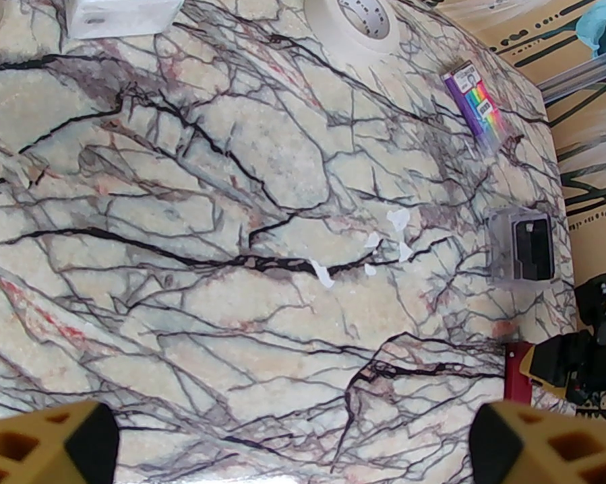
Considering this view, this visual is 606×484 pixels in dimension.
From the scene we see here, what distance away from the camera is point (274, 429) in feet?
1.121

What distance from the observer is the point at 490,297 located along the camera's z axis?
0.549 m

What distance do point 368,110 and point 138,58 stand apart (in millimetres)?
254

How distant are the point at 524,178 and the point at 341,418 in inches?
20.38

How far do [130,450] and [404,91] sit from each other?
0.482m

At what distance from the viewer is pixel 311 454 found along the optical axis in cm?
35.7

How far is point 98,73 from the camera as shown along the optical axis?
0.307 m

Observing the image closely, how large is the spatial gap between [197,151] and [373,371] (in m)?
0.254

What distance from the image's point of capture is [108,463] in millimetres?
88

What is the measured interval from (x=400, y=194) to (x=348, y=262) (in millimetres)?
112

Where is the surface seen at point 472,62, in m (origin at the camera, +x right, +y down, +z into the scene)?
(0.280, -0.290, 0.658)

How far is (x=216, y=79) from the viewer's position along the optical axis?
0.370 m

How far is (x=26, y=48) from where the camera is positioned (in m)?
0.272

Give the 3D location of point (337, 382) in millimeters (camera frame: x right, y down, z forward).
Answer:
(30, 124, 385)

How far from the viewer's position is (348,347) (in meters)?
0.400

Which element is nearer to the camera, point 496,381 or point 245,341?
point 245,341

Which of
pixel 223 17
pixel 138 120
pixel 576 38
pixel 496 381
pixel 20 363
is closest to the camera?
pixel 20 363

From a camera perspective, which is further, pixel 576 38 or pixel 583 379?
pixel 576 38

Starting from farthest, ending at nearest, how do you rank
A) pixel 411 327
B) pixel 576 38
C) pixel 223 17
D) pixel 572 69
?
1. pixel 572 69
2. pixel 576 38
3. pixel 411 327
4. pixel 223 17

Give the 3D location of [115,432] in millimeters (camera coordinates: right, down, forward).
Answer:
(-45, 47, 95)

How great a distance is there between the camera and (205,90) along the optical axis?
36.1cm

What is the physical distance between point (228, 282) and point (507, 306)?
41.4 centimetres

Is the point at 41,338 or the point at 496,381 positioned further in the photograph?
the point at 496,381
